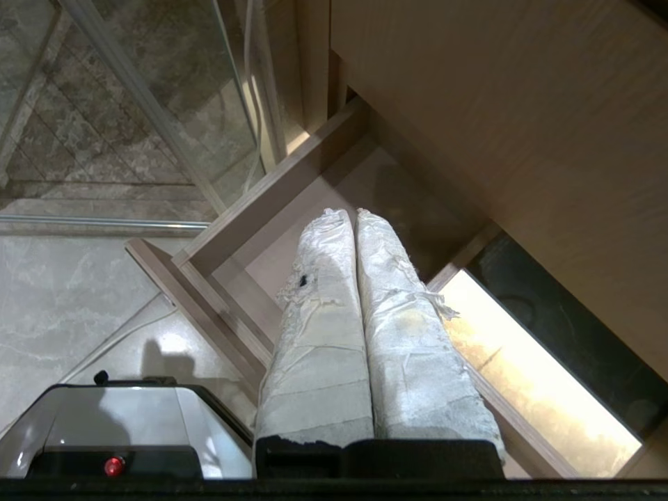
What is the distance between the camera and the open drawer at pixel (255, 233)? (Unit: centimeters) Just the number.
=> 77.0
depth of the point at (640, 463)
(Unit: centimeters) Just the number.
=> 70.4
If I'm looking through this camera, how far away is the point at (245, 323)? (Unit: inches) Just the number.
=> 24.8
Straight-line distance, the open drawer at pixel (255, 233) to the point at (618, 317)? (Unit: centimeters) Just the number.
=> 53.2
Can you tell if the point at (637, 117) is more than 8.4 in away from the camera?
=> Yes.
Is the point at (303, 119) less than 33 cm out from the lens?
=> No.
